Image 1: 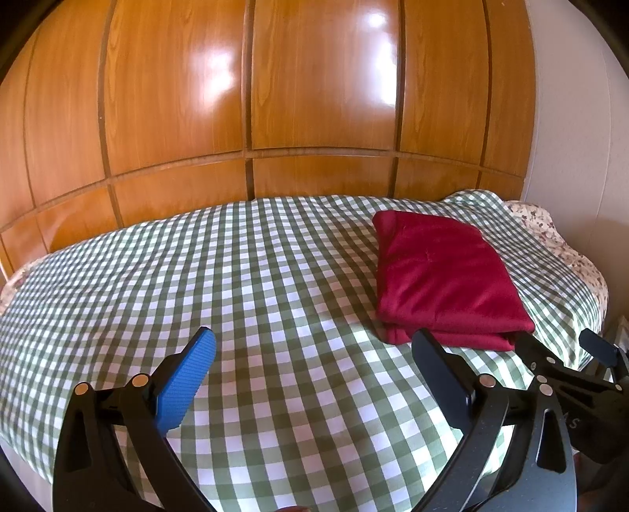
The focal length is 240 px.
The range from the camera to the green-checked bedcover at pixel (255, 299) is 0.298 metres.
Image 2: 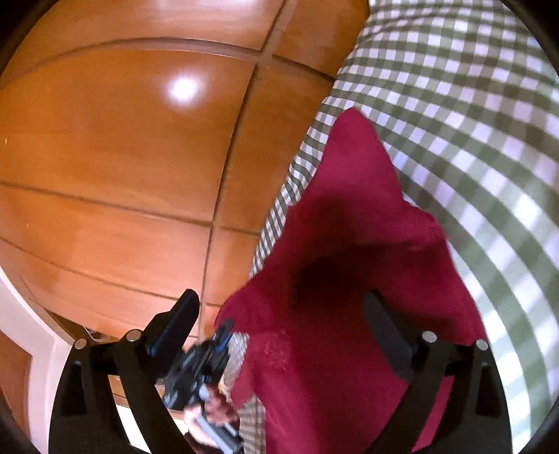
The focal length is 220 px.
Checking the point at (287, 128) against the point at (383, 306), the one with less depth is the point at (383, 306).
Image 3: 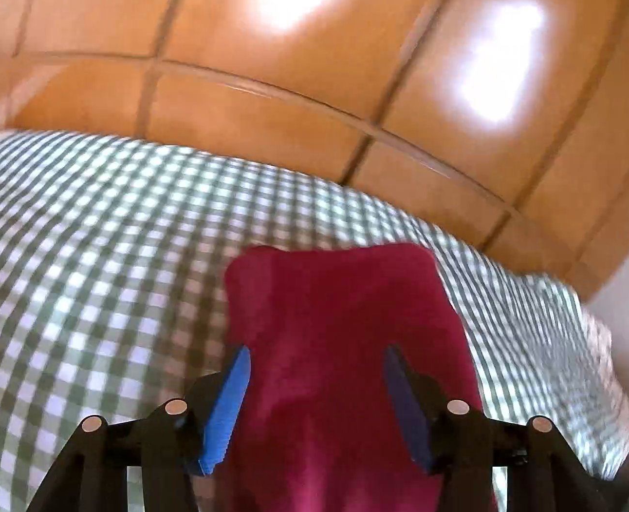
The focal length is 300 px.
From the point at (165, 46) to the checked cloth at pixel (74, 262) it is 0.375 metres.
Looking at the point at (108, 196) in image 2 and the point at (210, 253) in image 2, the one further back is the point at (210, 253) in image 2.
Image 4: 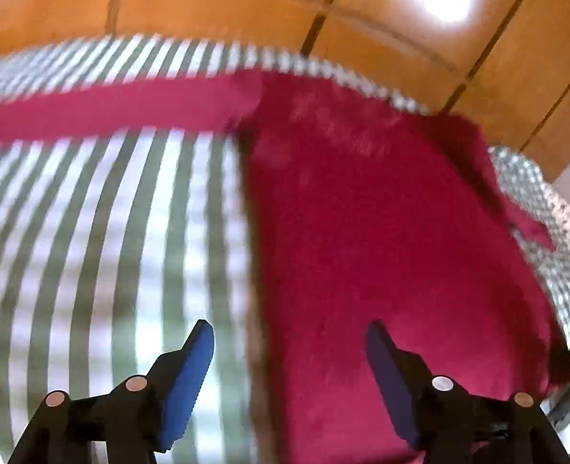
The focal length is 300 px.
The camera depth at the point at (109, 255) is 0.171 metres.
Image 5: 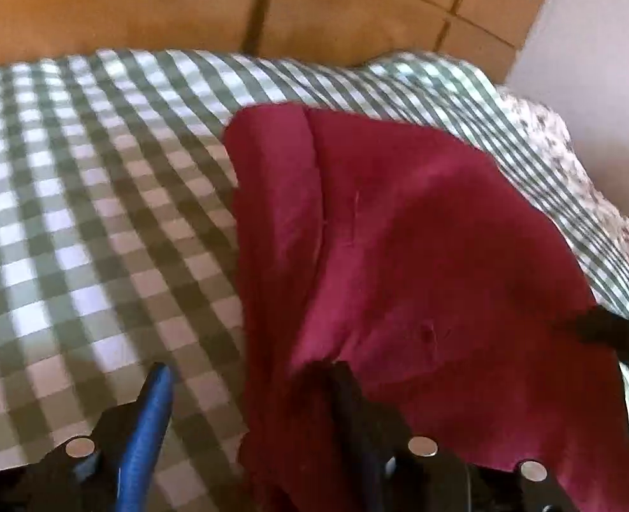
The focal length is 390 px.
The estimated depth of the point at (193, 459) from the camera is 0.119 metres.
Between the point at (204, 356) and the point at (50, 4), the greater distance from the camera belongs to the point at (50, 4).
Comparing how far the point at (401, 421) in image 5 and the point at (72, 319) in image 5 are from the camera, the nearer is the point at (401, 421) in image 5.
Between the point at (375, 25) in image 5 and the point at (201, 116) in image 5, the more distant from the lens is the point at (375, 25) in image 5.
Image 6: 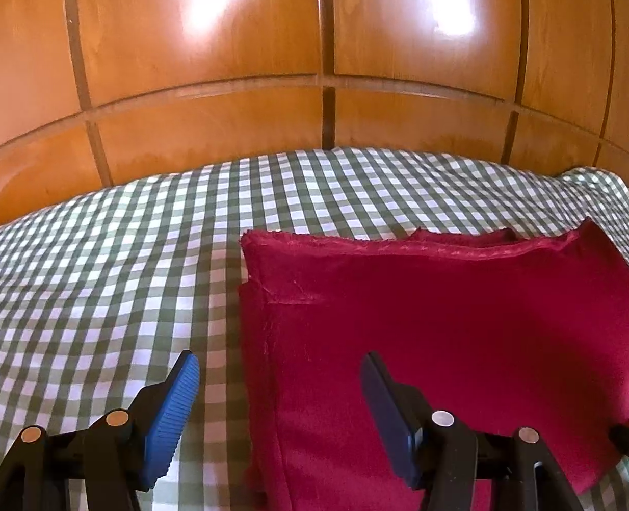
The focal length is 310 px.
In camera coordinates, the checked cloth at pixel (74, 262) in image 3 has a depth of 0.214 metres.
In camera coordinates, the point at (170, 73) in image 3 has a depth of 0.384 metres.
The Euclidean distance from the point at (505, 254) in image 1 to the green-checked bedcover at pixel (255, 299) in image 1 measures 0.534 metres.
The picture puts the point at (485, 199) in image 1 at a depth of 0.592 metres.
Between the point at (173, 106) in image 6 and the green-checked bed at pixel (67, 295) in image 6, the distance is 0.322 metres.
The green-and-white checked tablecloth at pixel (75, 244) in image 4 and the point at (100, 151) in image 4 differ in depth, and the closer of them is the green-and-white checked tablecloth at pixel (75, 244) in image 4.
